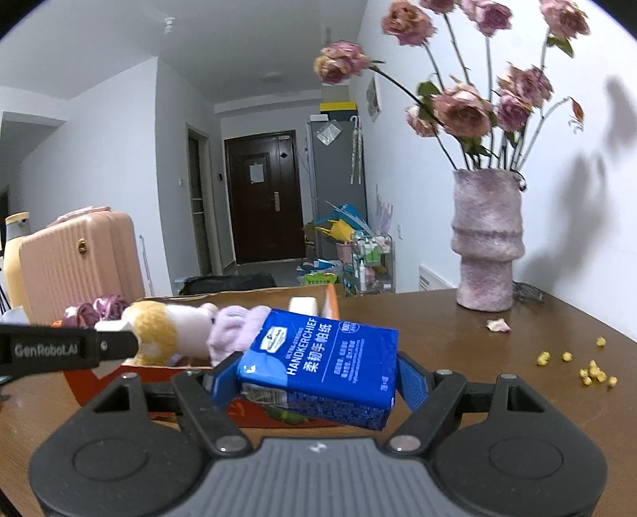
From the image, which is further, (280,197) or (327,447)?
(280,197)

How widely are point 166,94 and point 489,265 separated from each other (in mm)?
3345

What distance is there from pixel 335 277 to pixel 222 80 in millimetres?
3028

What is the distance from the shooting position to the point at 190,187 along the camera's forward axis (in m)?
3.231

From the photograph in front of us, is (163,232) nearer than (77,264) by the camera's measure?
No

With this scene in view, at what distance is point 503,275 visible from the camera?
0.434 meters

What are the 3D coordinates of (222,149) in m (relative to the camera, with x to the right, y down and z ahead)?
(-1.592, -2.266, 4.325)

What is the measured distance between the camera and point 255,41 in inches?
87.41

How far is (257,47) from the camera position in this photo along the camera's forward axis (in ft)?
7.710

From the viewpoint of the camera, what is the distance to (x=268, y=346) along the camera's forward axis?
13.2cm

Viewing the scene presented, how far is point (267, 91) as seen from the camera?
3.736 m

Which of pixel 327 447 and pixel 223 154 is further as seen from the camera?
pixel 223 154

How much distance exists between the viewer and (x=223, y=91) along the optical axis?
11.291 ft

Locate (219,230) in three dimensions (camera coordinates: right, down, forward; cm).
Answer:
(-147.2, -83.6, 416.6)

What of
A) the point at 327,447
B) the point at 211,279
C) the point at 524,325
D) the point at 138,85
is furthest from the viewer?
the point at 138,85

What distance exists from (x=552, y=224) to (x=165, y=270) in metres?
2.938

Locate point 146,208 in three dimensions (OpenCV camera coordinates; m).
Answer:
(-1.663, -0.755, 2.437)

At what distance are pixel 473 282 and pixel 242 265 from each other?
4612 millimetres

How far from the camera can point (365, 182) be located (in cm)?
283.8

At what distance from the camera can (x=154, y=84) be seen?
6.790ft

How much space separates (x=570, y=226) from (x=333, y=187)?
8.701 ft

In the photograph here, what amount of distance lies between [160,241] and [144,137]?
1071 millimetres

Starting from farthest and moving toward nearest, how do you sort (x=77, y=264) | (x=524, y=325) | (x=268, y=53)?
(x=268, y=53), (x=77, y=264), (x=524, y=325)
